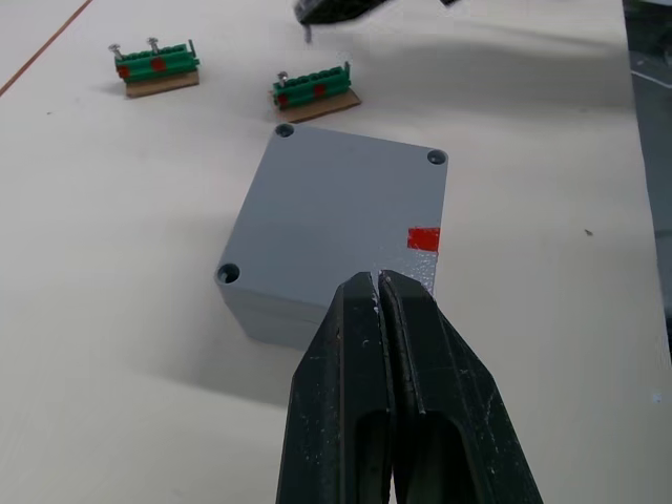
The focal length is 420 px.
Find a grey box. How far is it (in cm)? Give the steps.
Position in the image: (334, 202)
Edge pixels: (235, 225), (436, 261)
Apparent span = √((436 − 235)² + (261 − 225)²) = 204 px
Actual span ≈ 6.8 cm
Depth = focal length × actual span / apparent span = 420 × 6.8 / 204 = 14.0 cm
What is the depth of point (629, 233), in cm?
21.2
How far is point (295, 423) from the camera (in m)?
0.06
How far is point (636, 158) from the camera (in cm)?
24.0
